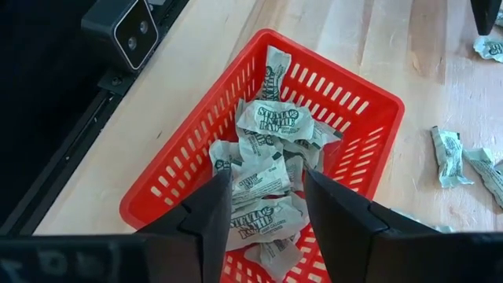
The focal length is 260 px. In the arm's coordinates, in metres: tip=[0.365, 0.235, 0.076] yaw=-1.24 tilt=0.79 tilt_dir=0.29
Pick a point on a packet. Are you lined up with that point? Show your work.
Packet: at (446, 138)
Spot straight below the gripper: (262, 207)
Offset right in the image ~ 0.166 m
Offset up in the image ~ 0.067 m
Image right, in the arm's axes = (cos(yaw), sin(yaw)) = (cos(-1.24), sin(-1.24)) = (0.325, -0.946)
Image up, in the arm's axes = (-sin(yaw), cos(yaw)) = (0.946, 0.325)
Move = offset right * image right + offset up * image up = 0.166 * (0.325, -0.946) + 0.067 * (0.946, 0.325) = (0.117, -0.135) m
Goal = tip + move = (0.365, 0.235) + (0.117, -0.135) = (0.482, 0.100) m
Length of the move = sqrt(0.117**2 + (-0.135)**2) = 0.179 m
Lined up (within 0.02 m)? 0.179 >= 0.02, so no
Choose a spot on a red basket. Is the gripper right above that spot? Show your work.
Red basket: at (348, 103)
Spot straight below the gripper: (262, 207)
Offset right in the image ~ 0.064 m
Offset up in the image ~ 0.074 m
Image right, in the arm's axes = (cos(yaw), sin(yaw)) = (cos(-1.24), sin(-1.24)) = (0.325, -0.946)
Image up, in the arm's axes = (-sin(yaw), cos(yaw)) = (0.946, 0.325)
Move = offset right * image right + offset up * image up = 0.064 * (0.325, -0.946) + 0.074 * (0.946, 0.325) = (0.091, -0.036) m
Goal = tip + move = (0.365, 0.235) + (0.091, -0.036) = (0.456, 0.199) m
Length of the move = sqrt(0.091**2 + (-0.036)**2) = 0.098 m
Lined up (within 0.02 m)? 0.098 >= 0.02, so no
